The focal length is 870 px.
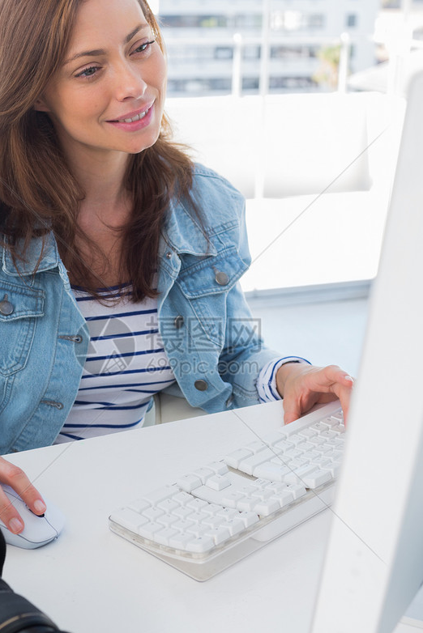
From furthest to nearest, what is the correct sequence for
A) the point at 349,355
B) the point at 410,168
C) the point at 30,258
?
1. the point at 349,355
2. the point at 30,258
3. the point at 410,168

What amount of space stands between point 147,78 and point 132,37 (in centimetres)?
6

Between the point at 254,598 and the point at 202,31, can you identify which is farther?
the point at 202,31

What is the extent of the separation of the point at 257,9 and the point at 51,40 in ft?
7.19

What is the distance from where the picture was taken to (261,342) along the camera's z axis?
124cm

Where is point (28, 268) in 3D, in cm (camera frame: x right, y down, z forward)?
(-22, -6, 105)

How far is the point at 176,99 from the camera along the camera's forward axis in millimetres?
3206

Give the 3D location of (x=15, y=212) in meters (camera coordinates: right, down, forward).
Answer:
(-0.25, -0.13, 1.08)

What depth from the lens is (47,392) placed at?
108cm

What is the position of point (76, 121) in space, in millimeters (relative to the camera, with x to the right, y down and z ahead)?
(-173, -250, 1110)

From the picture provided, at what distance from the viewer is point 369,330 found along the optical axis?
1.16 ft

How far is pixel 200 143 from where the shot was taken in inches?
127

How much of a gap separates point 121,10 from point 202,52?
2.10 meters

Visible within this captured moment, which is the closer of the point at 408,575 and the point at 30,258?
the point at 408,575

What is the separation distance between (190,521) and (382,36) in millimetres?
2938

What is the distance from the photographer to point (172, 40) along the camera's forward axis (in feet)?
10.1

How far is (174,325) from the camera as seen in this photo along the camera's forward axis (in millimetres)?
1172

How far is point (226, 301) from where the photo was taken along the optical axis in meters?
1.24

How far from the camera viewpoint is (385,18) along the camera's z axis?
10.9 ft

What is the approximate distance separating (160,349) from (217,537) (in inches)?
19.4

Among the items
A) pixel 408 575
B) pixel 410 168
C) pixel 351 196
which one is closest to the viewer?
pixel 410 168

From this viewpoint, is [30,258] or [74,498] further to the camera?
[30,258]

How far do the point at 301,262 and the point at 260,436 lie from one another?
2.07 metres
